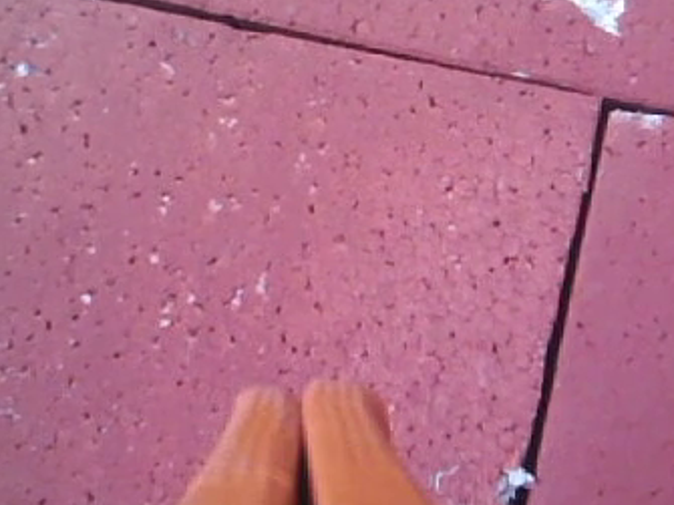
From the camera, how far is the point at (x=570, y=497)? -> 0.214 m
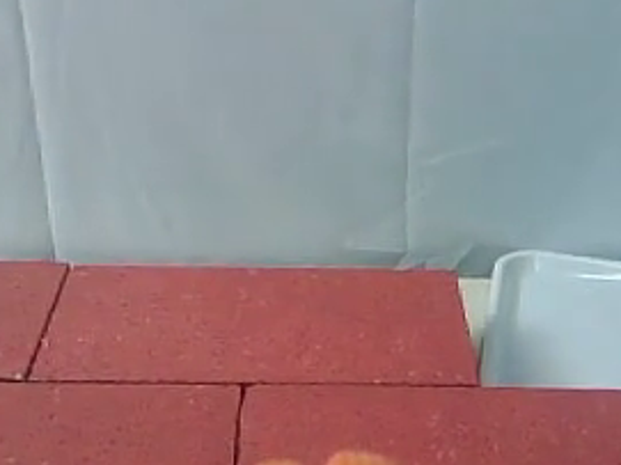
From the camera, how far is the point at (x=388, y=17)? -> 0.721 m
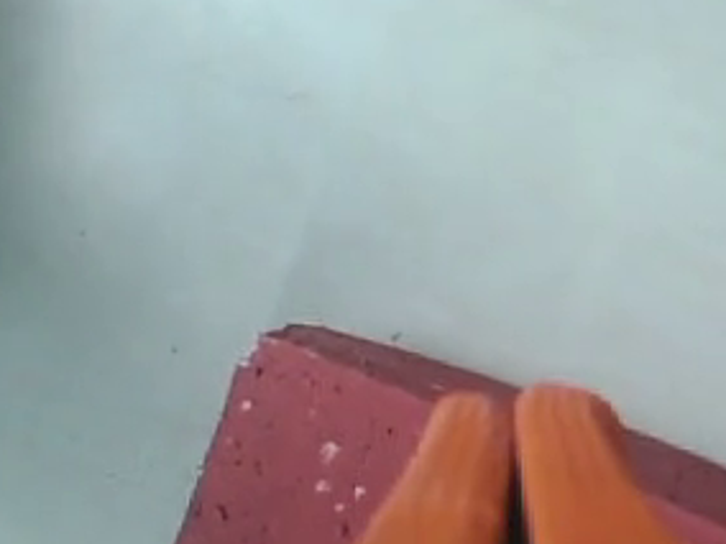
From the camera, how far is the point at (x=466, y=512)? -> 0.093 m
